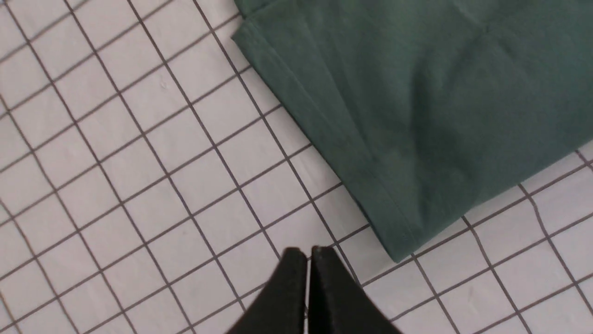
point [419, 35] depth estimate:
11.8 inches.
point [373, 294] camera depth:
13.2 inches.
camera range to point [198, 160]:
13.6 inches.
point [398, 239] depth estimate:
12.1 inches.
lens-to-point [117, 156] distance:
13.8 inches.
point [247, 262] distance to camera:
13.5 inches.
